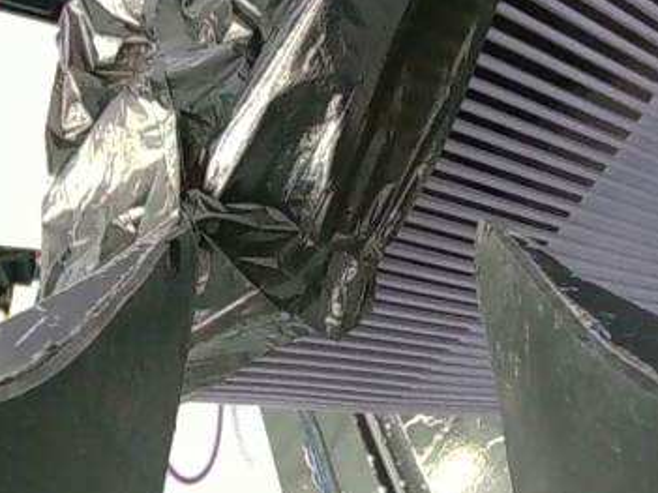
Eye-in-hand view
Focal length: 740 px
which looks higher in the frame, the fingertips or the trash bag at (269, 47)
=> The trash bag at (269, 47).
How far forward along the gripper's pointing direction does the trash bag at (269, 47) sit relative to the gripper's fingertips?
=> 3 centimeters.
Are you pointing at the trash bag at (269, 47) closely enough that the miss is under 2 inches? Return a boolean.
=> True
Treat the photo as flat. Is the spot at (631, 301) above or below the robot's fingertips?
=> Below.
